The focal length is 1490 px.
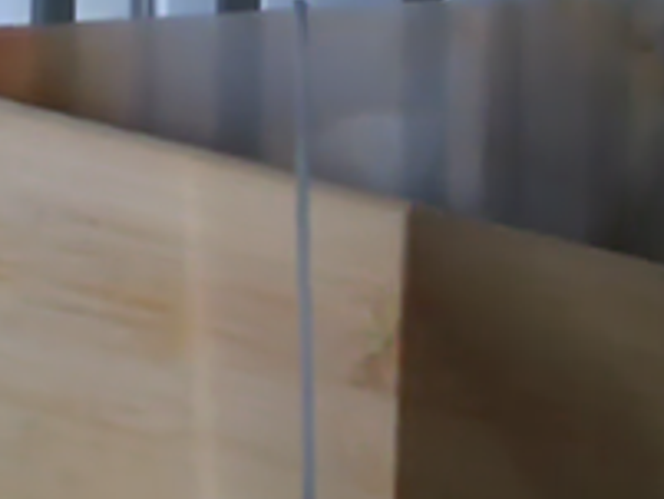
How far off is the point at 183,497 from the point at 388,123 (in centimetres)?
8.9

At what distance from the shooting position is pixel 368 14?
320mm

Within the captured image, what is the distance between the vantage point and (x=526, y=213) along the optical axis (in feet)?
1.041

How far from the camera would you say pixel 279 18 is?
0.320 m

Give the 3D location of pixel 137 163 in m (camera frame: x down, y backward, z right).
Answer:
(-0.017, -0.301, -0.039)

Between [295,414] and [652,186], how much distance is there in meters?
0.091

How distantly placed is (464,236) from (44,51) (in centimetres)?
9.8

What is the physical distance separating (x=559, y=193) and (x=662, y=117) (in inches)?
1.07

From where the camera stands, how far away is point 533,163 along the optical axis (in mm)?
318

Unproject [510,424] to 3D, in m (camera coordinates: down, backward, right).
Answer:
(0.035, -0.299, 0.036)

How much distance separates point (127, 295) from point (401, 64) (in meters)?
0.077

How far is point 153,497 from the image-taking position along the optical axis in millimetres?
298

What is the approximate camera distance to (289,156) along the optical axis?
31.8 cm

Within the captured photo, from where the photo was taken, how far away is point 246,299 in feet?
0.983

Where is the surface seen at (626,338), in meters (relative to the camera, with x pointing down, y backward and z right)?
(0.018, -0.300, 0.059)

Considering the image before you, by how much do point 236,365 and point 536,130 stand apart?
82 mm

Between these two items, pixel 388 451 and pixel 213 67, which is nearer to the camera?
pixel 388 451

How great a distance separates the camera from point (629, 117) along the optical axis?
318mm

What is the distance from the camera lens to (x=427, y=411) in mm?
299
